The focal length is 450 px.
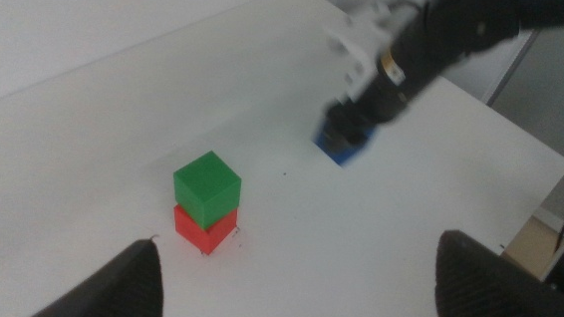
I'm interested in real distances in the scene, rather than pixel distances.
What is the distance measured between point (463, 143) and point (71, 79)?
0.602m

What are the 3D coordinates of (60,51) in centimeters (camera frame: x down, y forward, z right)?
(-15.4, 64.9, -31.8)

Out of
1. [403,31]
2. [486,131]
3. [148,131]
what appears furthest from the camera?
[486,131]

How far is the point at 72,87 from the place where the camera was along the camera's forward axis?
673mm

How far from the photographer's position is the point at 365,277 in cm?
52.7

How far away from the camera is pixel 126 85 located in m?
0.688

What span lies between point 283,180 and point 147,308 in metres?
0.495

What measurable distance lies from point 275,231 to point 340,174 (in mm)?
130

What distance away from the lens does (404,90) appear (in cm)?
41.2

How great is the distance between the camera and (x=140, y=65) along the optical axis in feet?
2.357

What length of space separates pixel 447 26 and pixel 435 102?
0.421 metres

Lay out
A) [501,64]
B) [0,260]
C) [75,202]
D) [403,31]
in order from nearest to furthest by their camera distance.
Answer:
[403,31] < [0,260] < [75,202] < [501,64]

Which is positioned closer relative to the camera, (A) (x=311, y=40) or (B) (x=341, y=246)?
(B) (x=341, y=246)

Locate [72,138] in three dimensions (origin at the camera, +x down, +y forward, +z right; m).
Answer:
(-0.028, 0.612, -0.283)

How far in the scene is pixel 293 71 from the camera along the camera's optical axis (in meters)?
0.749

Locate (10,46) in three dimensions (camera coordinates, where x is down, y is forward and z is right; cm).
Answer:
(-14.7, 59.2, -35.5)

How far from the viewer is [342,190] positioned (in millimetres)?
603

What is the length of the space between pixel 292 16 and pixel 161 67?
276 mm

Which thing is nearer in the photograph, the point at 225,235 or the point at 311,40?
the point at 225,235

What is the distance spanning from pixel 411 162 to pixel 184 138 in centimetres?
32.4

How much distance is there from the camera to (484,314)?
0.094 meters

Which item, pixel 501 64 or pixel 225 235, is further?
pixel 501 64

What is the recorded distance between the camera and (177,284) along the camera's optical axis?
0.495 meters
